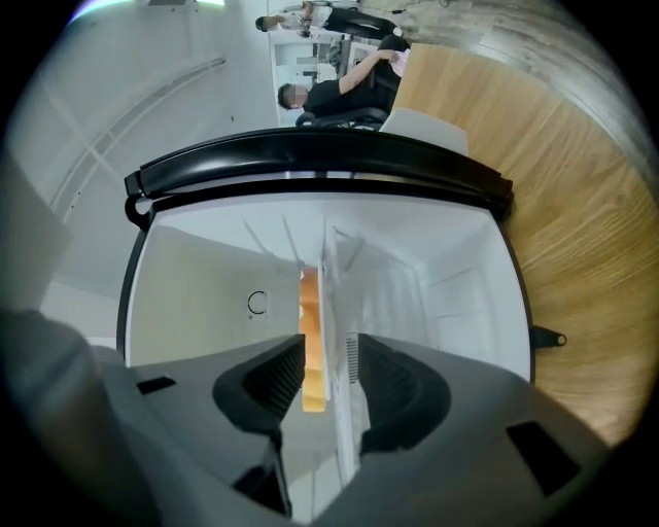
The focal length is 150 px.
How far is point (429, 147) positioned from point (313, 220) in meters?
0.136

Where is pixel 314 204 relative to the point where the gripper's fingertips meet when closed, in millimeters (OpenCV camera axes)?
(-6, -103, 24)

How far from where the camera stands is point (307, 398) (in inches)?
4.17

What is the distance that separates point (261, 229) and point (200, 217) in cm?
6.2

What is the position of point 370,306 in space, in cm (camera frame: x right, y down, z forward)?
(7.7, 8.6, 28.5)

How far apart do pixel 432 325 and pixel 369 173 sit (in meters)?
0.307

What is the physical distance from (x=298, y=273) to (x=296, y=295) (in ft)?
0.145

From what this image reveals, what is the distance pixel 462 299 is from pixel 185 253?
40.4 cm

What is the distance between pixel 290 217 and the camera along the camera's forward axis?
14.3 cm

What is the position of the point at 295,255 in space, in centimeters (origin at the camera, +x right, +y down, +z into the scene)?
(-4.9, -0.8, 21.4)

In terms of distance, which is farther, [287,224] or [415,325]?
[415,325]

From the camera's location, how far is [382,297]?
29.0cm

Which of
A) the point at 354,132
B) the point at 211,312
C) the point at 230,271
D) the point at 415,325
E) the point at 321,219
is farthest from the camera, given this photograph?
the point at 415,325

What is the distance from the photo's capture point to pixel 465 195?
0.134m

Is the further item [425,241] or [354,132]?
[425,241]

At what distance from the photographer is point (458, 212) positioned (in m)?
0.150

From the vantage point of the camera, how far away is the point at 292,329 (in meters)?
0.263

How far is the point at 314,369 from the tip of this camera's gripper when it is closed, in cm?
3.6

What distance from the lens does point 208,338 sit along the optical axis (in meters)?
0.184

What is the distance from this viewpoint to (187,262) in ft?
0.500

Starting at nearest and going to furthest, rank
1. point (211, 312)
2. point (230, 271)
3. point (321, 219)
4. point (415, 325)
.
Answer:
point (321, 219) → point (211, 312) → point (230, 271) → point (415, 325)

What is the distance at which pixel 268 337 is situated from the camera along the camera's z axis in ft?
0.847

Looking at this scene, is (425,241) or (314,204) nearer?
(314,204)

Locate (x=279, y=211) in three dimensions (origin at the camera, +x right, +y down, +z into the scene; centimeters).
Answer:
(-4.5, -4.5, 13.3)

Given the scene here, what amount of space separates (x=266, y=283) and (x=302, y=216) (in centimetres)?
19.7

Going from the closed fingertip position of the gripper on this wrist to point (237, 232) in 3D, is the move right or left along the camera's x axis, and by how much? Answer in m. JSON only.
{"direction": "left", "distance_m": 0.091}

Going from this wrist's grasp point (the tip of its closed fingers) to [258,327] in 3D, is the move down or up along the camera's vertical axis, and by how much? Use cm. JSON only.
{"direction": "down", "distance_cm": 7.2}
